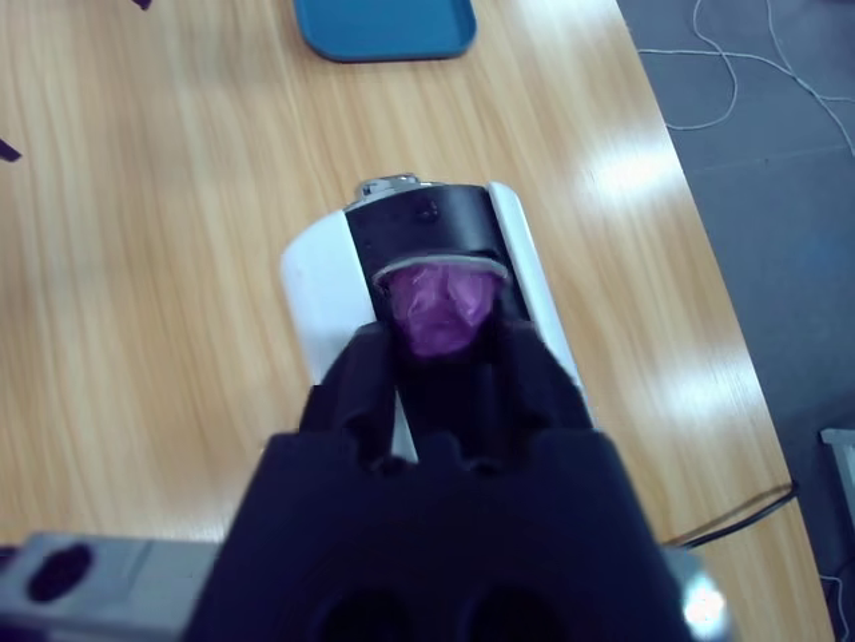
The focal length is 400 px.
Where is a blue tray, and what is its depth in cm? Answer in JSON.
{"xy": [345, 30], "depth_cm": 36.1}
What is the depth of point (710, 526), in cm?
37.6
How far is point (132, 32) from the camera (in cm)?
32.3
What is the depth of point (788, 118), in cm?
150.4
